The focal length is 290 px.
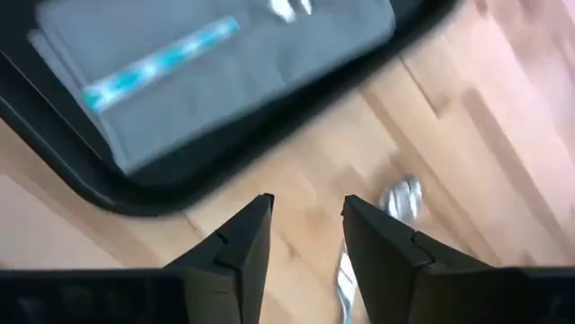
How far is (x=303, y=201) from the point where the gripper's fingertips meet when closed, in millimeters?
161

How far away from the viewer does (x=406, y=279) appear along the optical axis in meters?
0.065

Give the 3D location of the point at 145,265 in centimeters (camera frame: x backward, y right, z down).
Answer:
(-25.5, -12.3, 9.3)

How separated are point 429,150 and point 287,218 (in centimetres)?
14.9

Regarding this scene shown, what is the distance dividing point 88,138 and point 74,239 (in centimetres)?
8.9

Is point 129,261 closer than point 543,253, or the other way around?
point 129,261

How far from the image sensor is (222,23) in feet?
0.713

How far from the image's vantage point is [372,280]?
83 millimetres

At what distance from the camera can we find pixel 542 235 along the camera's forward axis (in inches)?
12.62

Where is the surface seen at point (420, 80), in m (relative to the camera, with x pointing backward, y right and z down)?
(-0.261, 0.122, -0.071)

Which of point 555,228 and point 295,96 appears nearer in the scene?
point 295,96

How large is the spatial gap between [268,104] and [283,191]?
78mm

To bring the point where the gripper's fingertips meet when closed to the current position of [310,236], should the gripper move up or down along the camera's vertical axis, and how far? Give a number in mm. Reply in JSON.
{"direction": "down", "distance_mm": 54}

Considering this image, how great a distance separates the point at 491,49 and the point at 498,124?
0.233ft

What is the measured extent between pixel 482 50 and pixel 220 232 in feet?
0.975

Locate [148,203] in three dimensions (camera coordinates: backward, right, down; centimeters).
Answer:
(-22.8, -10.6, 3.4)

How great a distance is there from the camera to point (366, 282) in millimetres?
86

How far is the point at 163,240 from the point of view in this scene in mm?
250

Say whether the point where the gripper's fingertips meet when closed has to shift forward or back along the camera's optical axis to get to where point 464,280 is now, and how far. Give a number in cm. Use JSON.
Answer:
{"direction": "back", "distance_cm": 6.0}

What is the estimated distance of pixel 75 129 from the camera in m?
0.222

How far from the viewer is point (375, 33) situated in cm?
22.3

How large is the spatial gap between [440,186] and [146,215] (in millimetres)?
269

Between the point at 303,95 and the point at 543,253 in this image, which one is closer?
the point at 303,95

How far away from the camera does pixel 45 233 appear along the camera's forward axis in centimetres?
23.7

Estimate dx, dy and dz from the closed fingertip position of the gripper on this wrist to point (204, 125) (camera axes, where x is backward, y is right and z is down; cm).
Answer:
(-11.7, -7.2, -4.5)
